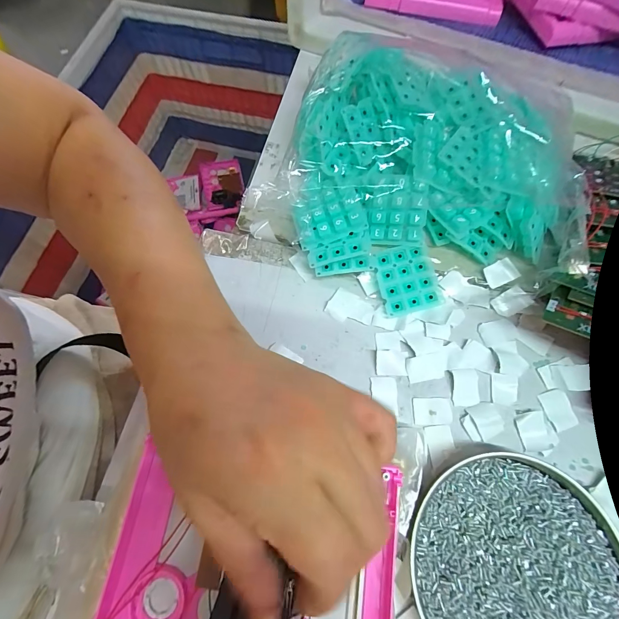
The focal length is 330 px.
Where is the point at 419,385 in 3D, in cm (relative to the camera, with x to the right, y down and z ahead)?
(9.0, 6.2, 27.0)

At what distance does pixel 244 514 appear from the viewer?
0.109 m

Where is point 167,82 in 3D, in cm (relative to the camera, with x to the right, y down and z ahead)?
(-44.4, -70.9, 103.2)

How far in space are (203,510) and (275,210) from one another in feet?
0.798

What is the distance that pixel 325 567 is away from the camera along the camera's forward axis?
0.357 ft

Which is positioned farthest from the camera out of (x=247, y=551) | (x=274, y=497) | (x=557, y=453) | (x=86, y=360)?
(x=86, y=360)

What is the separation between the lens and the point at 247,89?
0.978 meters

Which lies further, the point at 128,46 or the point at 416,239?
the point at 128,46

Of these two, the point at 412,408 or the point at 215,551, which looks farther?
the point at 412,408

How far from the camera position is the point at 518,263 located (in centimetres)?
29.9

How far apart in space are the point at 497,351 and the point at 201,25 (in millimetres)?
1046

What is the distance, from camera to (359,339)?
285 millimetres

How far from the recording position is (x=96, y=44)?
3.183 feet

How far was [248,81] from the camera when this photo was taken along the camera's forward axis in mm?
956

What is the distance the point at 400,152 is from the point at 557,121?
140mm

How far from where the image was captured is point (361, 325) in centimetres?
28.8

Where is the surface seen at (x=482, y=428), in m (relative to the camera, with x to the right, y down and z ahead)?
(0.135, 0.093, 0.257)

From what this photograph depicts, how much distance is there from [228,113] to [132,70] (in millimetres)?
299

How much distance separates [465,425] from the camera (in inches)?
10.16

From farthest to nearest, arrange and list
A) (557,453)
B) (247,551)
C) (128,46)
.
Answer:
(128,46) → (557,453) → (247,551)

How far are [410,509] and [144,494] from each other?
17.2cm

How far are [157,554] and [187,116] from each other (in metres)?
1.287
